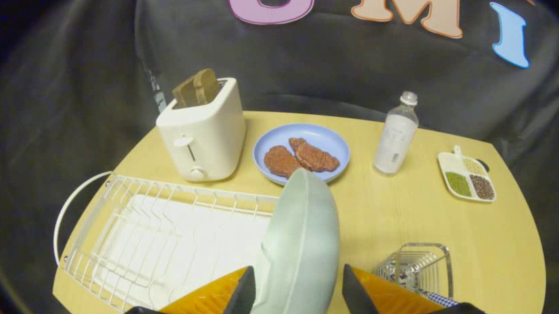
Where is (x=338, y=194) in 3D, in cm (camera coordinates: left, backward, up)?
(-10.6, -38.5, -7.8)

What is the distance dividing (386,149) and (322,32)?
1.466 ft

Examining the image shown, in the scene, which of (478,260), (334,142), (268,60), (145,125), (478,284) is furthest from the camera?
(145,125)

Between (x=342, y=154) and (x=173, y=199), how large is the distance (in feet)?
1.162

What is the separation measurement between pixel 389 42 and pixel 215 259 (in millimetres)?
725

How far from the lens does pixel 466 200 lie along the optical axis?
0.339m

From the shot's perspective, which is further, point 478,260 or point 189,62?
point 189,62

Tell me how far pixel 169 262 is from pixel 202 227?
88mm

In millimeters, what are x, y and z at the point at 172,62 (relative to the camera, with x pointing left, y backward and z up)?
(395, -669, 405)

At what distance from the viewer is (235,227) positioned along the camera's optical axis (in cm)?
32.9

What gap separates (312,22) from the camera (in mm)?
526

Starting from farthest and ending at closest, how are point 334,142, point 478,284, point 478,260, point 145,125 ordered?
point 145,125
point 334,142
point 478,260
point 478,284

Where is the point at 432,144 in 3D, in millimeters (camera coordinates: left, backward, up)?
(-406, -491, 52)

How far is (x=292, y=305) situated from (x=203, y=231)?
28.5 centimetres

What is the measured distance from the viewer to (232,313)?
75 millimetres

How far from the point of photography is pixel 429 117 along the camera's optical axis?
0.609 m

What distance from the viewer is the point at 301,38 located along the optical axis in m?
0.575

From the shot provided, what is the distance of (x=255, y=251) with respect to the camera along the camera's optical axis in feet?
0.970

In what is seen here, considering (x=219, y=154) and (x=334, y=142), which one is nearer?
(x=219, y=154)

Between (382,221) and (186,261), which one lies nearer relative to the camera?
(186,261)

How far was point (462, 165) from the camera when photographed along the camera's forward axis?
399mm

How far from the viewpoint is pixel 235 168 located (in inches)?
17.17

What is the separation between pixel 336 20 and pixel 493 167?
0.660 m
